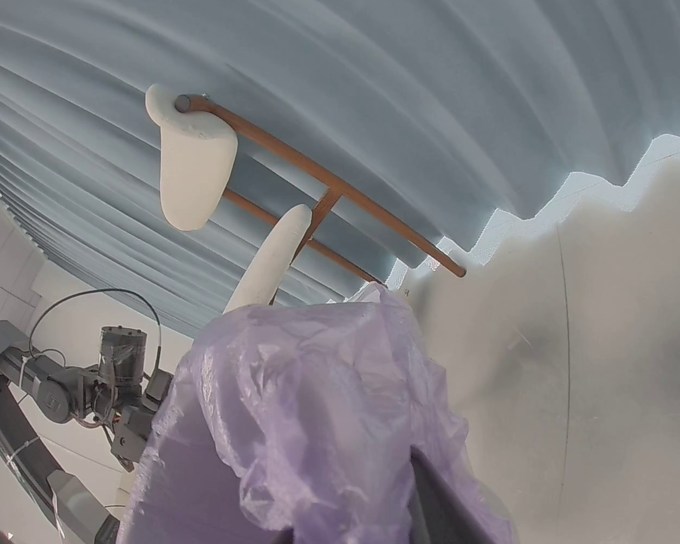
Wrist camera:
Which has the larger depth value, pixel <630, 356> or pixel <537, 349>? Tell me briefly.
I think pixel <537, 349>.

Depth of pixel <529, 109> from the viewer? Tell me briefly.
That's 0.426 m.

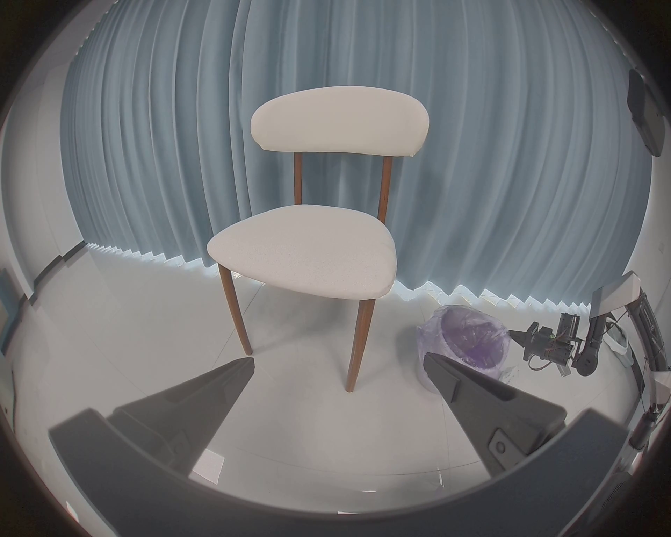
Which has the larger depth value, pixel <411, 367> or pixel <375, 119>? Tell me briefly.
I think pixel <411, 367>.

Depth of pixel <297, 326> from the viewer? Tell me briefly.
That's 0.706 m.

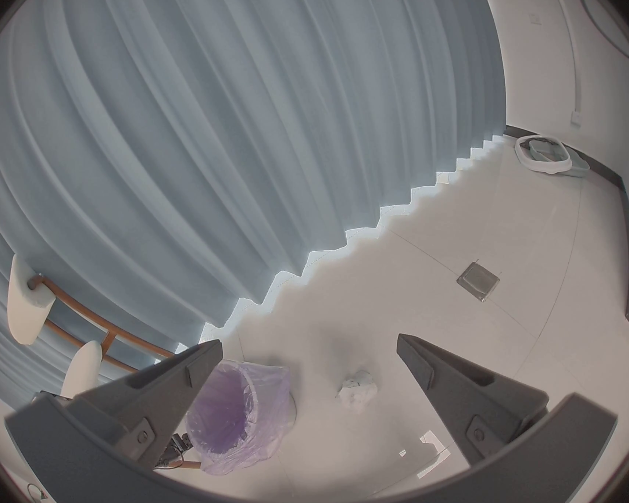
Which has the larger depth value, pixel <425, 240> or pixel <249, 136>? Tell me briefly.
I think pixel <425, 240>.

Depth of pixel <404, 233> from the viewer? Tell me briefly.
That's 0.759 m.

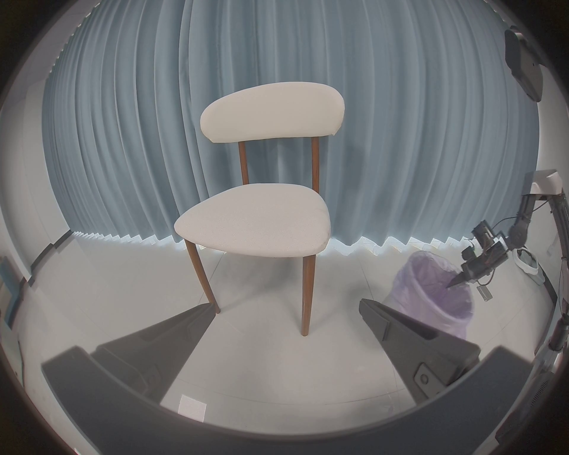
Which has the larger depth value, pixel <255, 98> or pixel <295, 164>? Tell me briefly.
I think pixel <295, 164>.

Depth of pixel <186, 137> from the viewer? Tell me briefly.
That's 0.544 m.

